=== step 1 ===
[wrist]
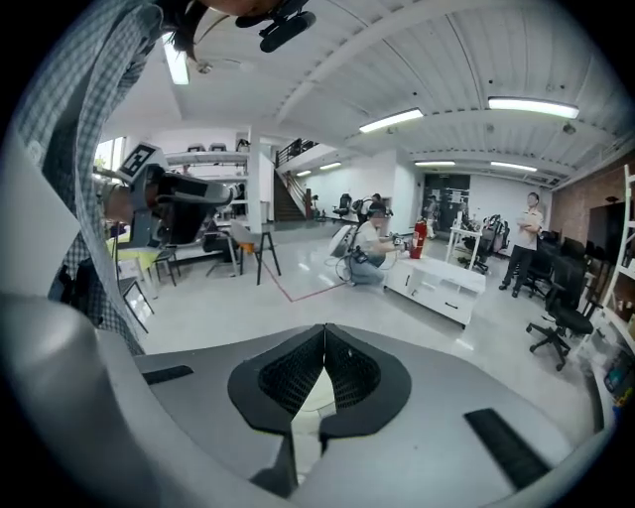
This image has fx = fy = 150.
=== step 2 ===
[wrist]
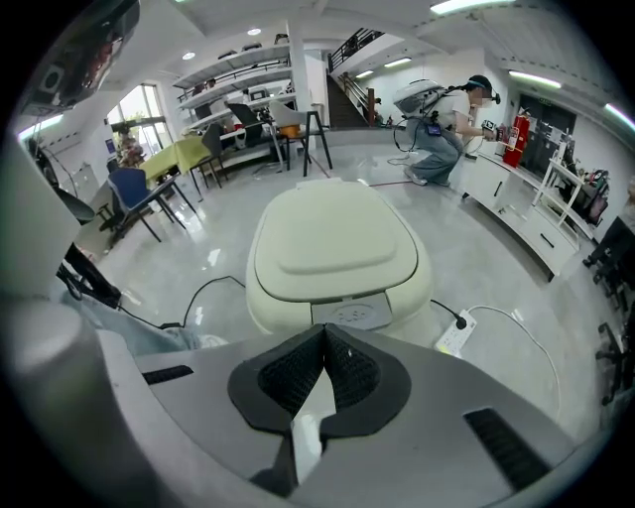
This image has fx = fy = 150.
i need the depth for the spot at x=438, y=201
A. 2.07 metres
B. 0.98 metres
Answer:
B
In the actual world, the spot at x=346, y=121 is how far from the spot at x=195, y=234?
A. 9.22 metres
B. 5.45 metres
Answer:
B
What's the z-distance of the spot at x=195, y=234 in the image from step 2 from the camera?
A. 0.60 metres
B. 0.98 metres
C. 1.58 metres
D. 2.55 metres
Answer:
B
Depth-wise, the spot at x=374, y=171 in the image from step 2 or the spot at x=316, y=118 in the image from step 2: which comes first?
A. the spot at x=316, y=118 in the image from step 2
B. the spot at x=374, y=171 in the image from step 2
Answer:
A
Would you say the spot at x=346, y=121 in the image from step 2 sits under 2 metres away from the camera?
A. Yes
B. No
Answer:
B
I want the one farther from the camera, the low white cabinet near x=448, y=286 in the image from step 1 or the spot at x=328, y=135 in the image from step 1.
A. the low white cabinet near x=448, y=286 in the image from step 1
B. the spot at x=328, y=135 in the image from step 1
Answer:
B
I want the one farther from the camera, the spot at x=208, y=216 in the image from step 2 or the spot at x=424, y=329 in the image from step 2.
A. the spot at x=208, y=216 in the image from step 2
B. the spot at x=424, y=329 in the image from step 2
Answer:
A
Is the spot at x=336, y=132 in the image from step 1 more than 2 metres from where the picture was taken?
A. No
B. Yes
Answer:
B
